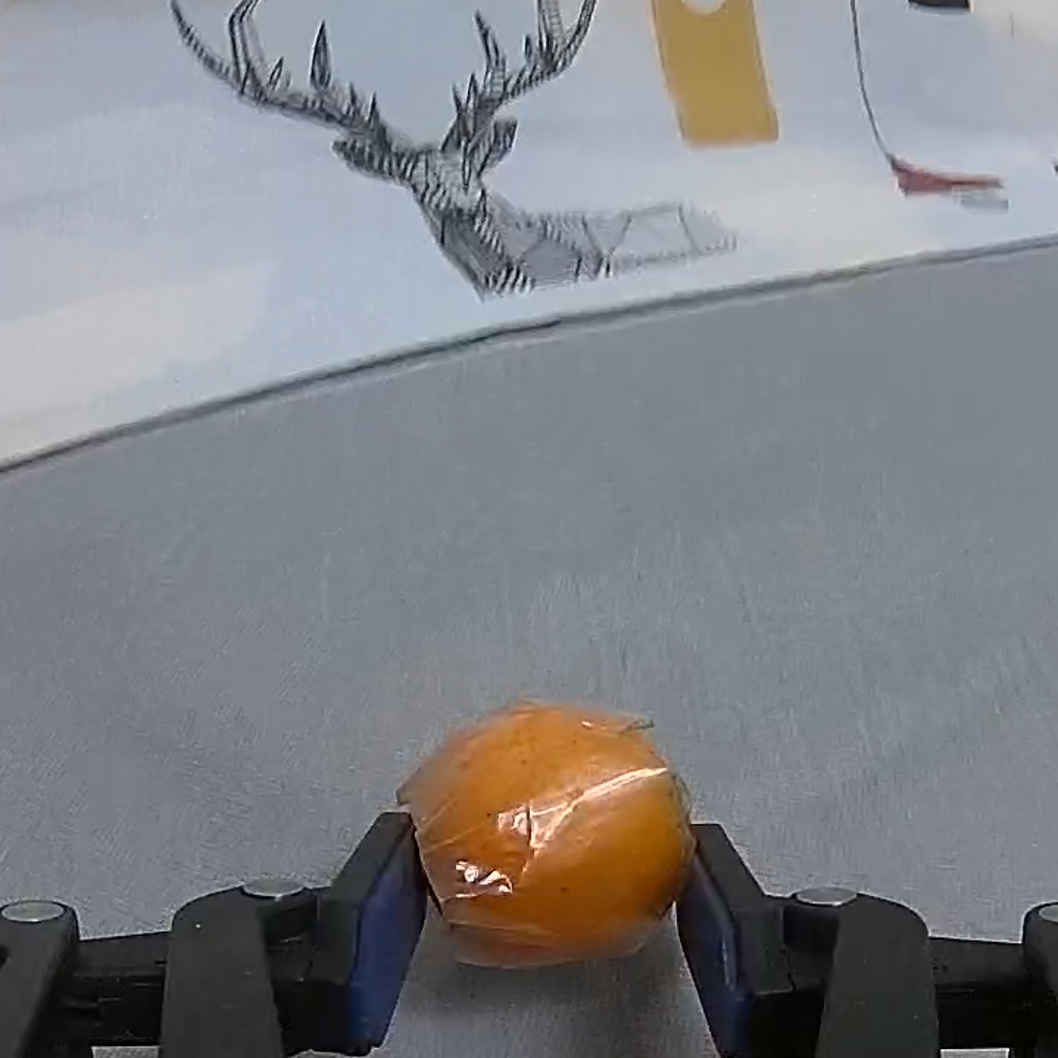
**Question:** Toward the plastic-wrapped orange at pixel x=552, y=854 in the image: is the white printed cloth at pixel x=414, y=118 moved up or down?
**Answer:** down

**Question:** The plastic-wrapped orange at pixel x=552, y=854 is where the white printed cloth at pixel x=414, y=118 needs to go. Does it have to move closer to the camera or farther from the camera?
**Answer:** closer

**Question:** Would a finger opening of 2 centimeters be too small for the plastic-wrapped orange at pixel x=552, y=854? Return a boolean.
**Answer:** true

